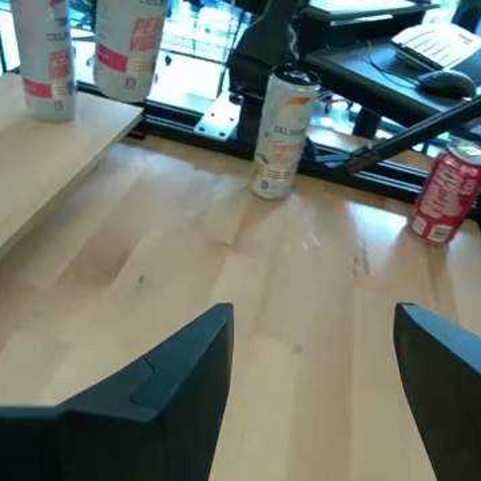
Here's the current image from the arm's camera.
Prompt: Robot, how far forward along the approach axis is the red can near 453,185 from your fingertips?
(A) 39.7 cm
(B) 397.3 cm
(C) 184.3 cm
(D) 85.5 cm
Response: (A)

Prompt: What vertical correction in the tool frame aligns the tool tip with the tall can near 293,82?
(A) down: 6.2 cm
(B) up: 6.2 cm
Response: (B)

Prompt: Is the tall can near 293,82 beyond where the jaws end up after a 90 cm advance along their pointing direction?
(A) No
(B) Yes
Response: (A)

Prompt: Is it a move to the right to line the TCP up with the red can near 453,185?
(A) No
(B) Yes
Response: (B)

